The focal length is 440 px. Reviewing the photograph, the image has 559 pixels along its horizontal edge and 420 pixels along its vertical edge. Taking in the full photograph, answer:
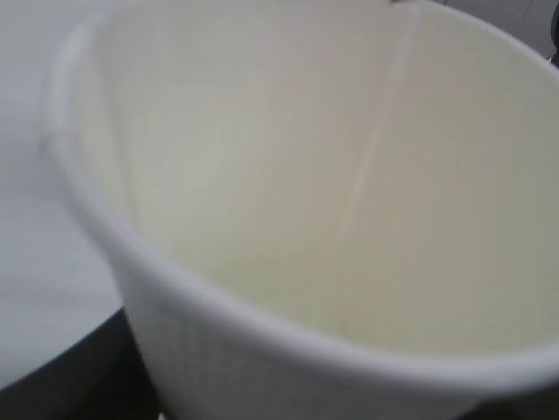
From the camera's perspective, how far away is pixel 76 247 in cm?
25.8

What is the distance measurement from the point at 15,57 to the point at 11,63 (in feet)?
0.04

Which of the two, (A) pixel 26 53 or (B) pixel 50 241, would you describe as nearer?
(B) pixel 50 241

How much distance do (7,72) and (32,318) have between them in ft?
0.81

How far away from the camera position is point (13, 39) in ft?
1.35

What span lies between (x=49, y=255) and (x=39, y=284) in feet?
0.07

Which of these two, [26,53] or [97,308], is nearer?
[97,308]

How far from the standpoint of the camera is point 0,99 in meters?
0.34

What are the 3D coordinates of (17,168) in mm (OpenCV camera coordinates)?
(-173, -27, 294)

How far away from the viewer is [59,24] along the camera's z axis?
449 millimetres

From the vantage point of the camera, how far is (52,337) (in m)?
0.22

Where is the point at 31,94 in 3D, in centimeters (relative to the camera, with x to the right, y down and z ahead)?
(-20.0, -9.3, 35.6)

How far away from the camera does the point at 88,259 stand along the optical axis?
0.25 metres

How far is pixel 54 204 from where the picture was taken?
278 mm

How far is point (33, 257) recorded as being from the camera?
248mm

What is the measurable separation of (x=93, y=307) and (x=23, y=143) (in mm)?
151

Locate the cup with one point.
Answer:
(314, 194)
